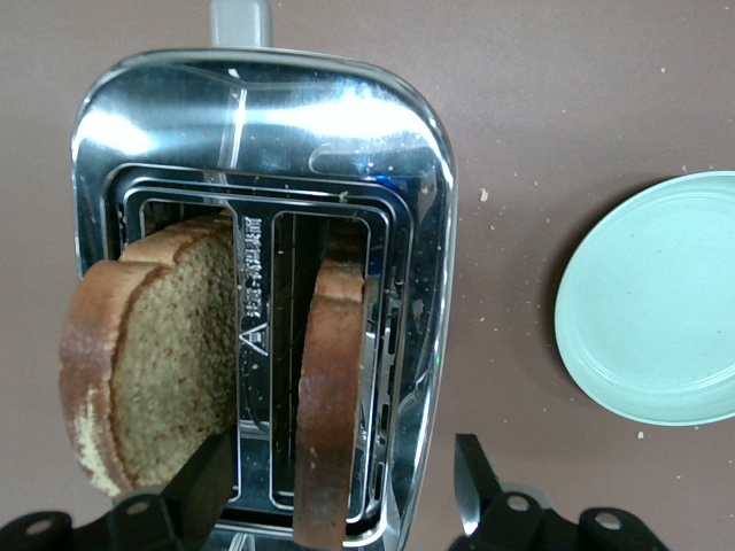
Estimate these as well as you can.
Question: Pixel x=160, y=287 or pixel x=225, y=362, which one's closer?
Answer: Pixel x=160, y=287

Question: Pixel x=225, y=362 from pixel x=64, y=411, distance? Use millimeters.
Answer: Approximately 78 millimetres

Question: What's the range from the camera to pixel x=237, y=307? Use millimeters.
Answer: Approximately 179 millimetres

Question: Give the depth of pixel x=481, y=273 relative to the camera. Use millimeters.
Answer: Approximately 354 millimetres

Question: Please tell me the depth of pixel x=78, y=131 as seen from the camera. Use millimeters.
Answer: Approximately 164 millimetres

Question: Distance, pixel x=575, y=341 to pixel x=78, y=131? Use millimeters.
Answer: Approximately 346 millimetres

